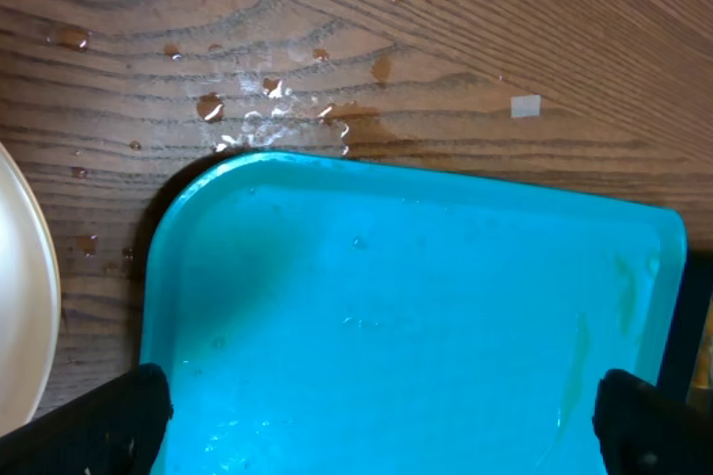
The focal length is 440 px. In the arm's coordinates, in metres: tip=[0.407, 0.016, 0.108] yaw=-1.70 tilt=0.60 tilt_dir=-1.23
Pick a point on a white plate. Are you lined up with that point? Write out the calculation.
White plate: at (2, 263)
Spot straight below the gripper: (243, 262)
Error right in the picture: about -0.079 m
Error up in the picture: about 0.013 m
Picture right, in the arm's axes = (cos(yaw), sin(yaw)) = (cos(-1.70), sin(-1.70)) = (-0.129, -0.992)
Picture up, in the arm's axes = (-sin(yaw), cos(yaw)) = (0.992, -0.129)
Move = error right * picture right + error up * picture up = -0.079 * (-0.129, -0.992) + 0.013 * (0.992, -0.129) = (0.023, 0.077) m
Target = tip + move = (0.407, 0.016) + (0.023, 0.077) = (0.430, 0.093) m
Distance to move = sqrt(0.023^2 + 0.077^2) = 0.080 m
Lined up (within 0.02 m)? 0.080 >= 0.02, so no
